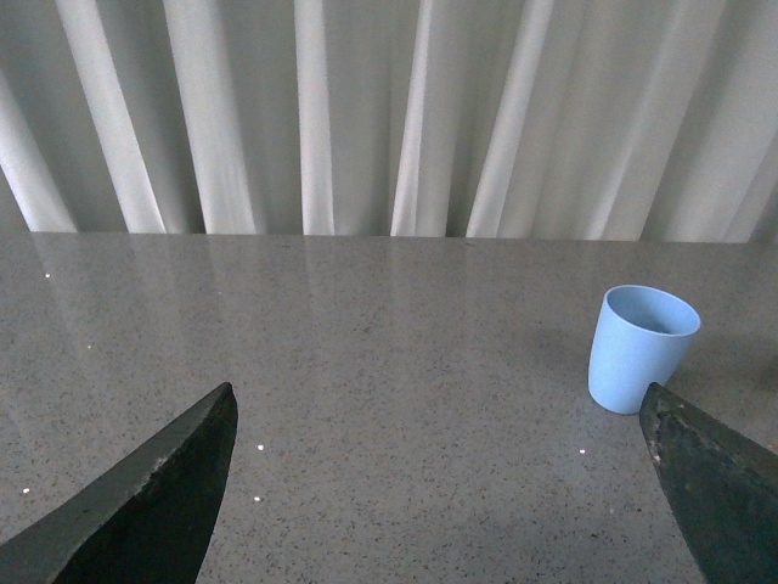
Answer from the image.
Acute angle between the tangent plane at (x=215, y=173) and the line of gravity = 7 deg
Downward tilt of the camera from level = 31 deg
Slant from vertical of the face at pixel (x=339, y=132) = 5 deg
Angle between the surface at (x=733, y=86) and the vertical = 8 deg
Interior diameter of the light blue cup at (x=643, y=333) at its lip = 7cm
